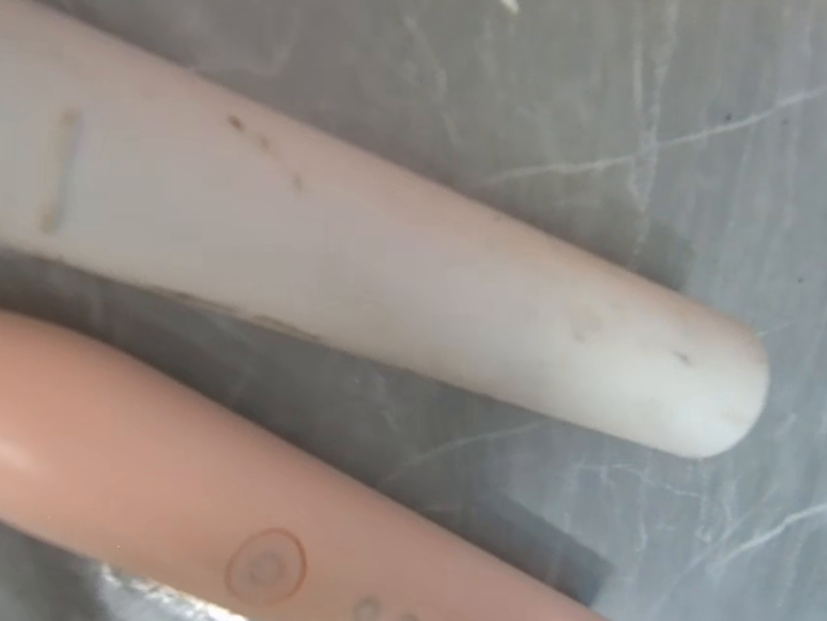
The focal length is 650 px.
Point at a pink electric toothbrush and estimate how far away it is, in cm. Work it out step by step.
Location: (36, 419)
Endpoints: (11, 525), (94, 341)
Size in the image = √((94 − 11)² + (525 − 341)²) = 202 px
Actual size ≈ 2.3 cm
Depth = focal length × actual size ÷ size in the image = 650 × 2.3 ÷ 202 = 7.4 cm
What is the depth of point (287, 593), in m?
0.088
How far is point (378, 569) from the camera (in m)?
0.093
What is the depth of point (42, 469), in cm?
7.4
